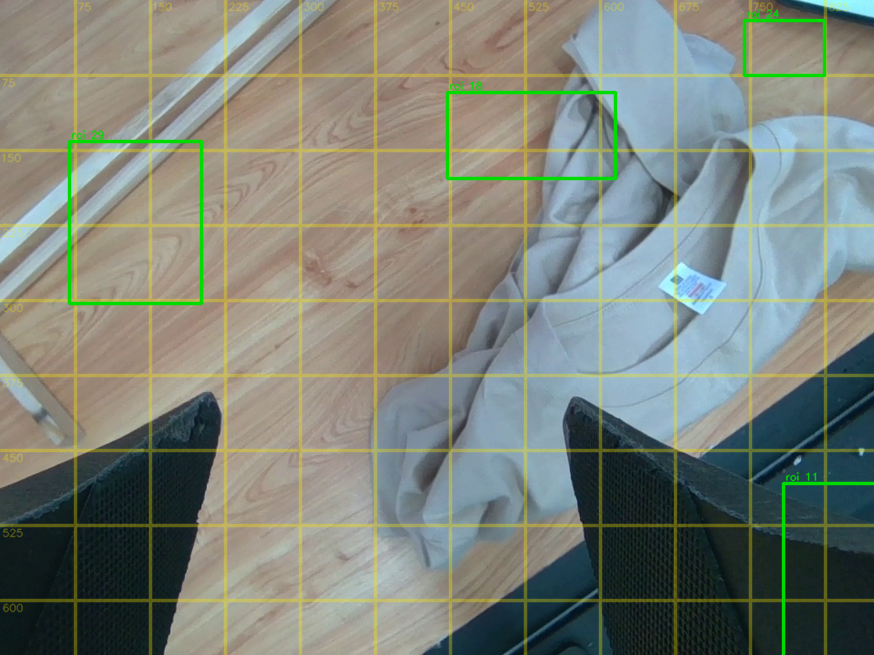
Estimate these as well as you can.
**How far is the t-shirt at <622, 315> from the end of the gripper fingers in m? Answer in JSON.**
{"result_m": 0.279}

